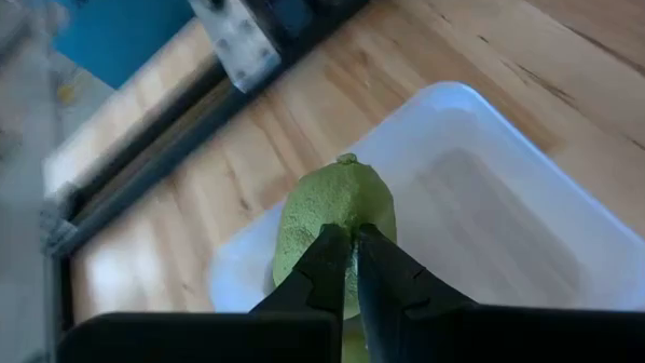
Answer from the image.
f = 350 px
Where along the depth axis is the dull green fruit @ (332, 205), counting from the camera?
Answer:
11.4 centimetres
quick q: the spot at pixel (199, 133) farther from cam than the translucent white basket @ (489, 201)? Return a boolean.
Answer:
true
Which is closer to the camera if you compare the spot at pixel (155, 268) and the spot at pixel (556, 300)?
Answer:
the spot at pixel (556, 300)
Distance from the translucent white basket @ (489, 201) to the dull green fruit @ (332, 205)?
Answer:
14.4 centimetres
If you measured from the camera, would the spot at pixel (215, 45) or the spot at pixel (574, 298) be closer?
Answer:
the spot at pixel (574, 298)
